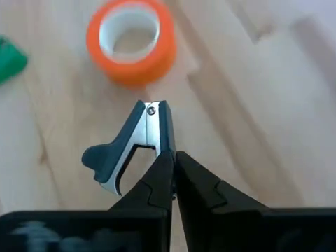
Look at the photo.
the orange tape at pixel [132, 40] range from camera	18.1 centimeters.
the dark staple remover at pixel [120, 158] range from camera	12.8 centimeters.
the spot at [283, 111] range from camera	15.9 centimeters.
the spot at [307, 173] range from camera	15.0 centimeters.
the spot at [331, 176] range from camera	14.8 centimeters.
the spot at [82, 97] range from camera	17.7 centimeters.
